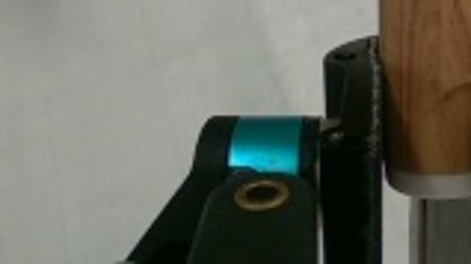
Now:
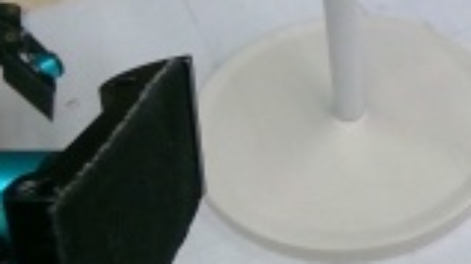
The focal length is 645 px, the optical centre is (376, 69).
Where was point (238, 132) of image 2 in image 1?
out of view
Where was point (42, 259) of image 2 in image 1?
on the gripper
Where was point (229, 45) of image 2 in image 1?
out of view
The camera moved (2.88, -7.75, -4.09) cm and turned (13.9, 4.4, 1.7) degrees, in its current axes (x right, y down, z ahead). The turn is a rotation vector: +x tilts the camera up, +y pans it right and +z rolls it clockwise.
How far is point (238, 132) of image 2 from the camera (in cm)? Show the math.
Match in image 1: out of view, so can't triangulate
Depth ≈ 41.6 cm
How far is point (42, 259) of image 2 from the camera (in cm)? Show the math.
Match in image 1: it moves with the camera, so can't triangulate
Depth ≈ 6.4 cm
